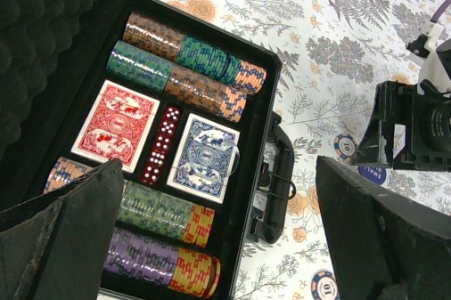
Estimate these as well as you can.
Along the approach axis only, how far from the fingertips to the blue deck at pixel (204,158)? 14.3 cm.
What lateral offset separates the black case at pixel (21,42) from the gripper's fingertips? 14.7 cm to the left.
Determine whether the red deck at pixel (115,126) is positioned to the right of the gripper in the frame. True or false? False.
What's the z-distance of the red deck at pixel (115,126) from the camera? 37.1 cm.
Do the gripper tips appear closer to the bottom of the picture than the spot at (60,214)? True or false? False.
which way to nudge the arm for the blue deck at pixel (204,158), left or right Left.
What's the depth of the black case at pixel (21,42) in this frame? 25.7 cm.
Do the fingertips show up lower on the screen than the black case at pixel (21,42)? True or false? True.
